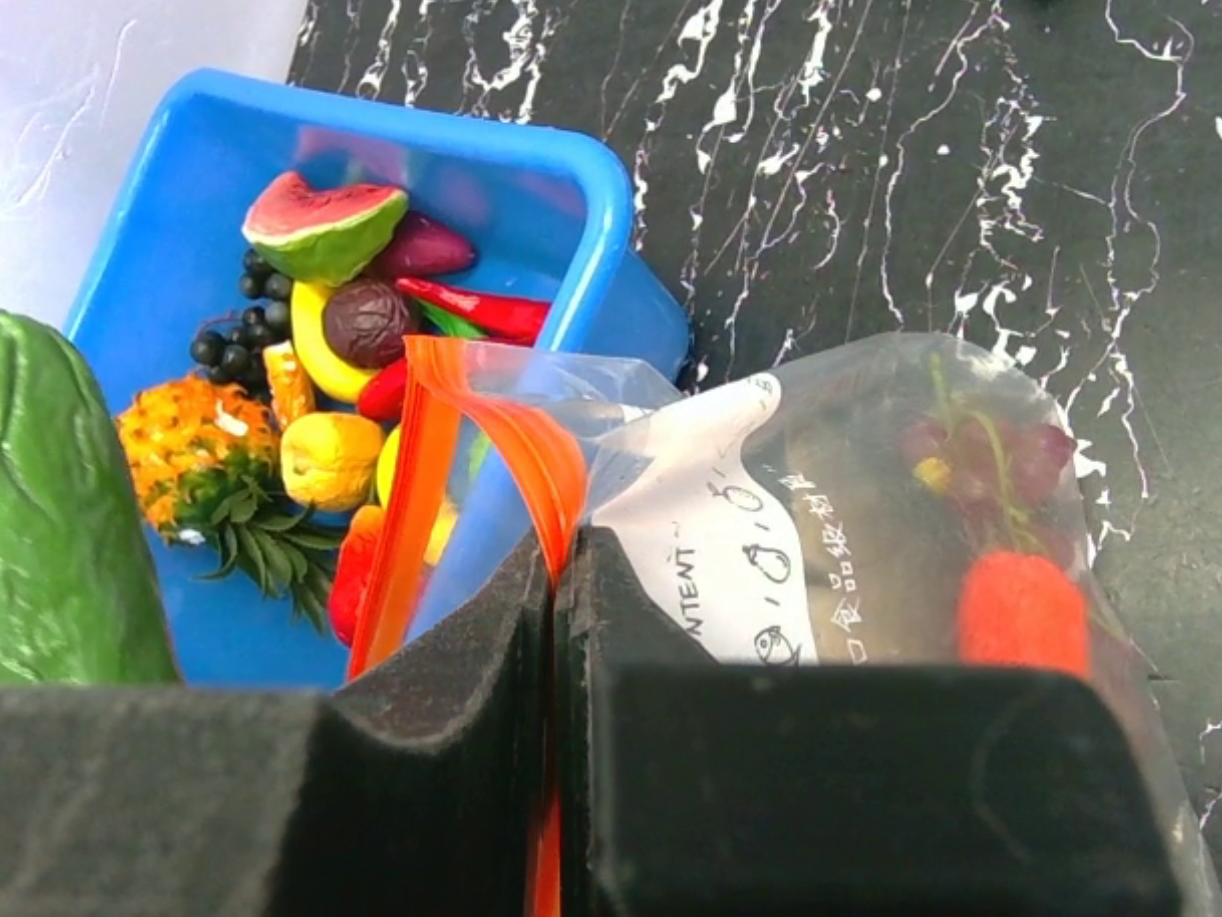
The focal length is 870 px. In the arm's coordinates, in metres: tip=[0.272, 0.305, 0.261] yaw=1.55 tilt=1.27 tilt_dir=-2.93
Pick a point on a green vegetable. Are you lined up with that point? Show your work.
Green vegetable: at (9, 436)
Going straight down, the gripper lands at: (941, 640)
Error right in the picture ≈ -0.051 m
Error up in the picture ≈ 0.012 m
Picture right, in the arm's axes = (cos(yaw), sin(yaw)) = (cos(1.55), sin(1.55)) = (0.021, 1.000)
Picture up, in the arm's axes = (-sin(yaw), cos(yaw)) = (-1.000, 0.021)
Move = error right · picture right + error up · picture up = -0.051 · (0.021, 1.000) + 0.012 · (-1.000, 0.021) = (-0.013, -0.051) m
New position = tip + move = (0.272, 0.305) + (-0.013, -0.051) = (0.259, 0.254) m
Length of the move = √((-0.013)² + (-0.051)²) = 0.053 m
Lined up (within 0.02 m)? 0.053 ≥ 0.02, so no
